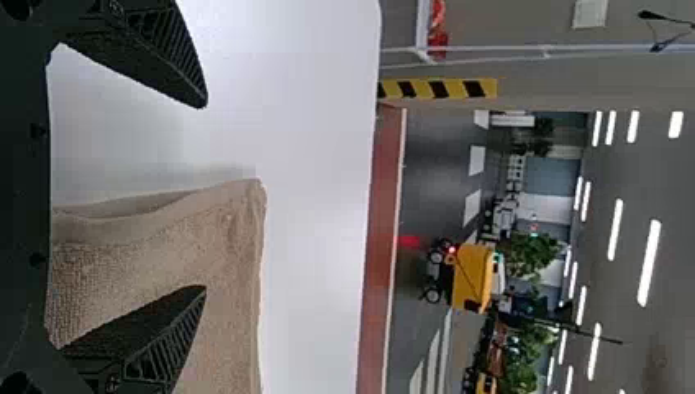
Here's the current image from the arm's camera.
- Looking at this photo, is the spot at (658, 209) farther from the camera than the spot at (635, 22)? True or false?
- true
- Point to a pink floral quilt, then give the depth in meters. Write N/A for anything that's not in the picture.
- N/A
- Estimate the camera's range to the spot at (295, 206). Give it in meters.
- 0.36 metres
- Give the pixel coordinates of the towel. Write N/A for anything that's not in the picture.
- (238, 238)
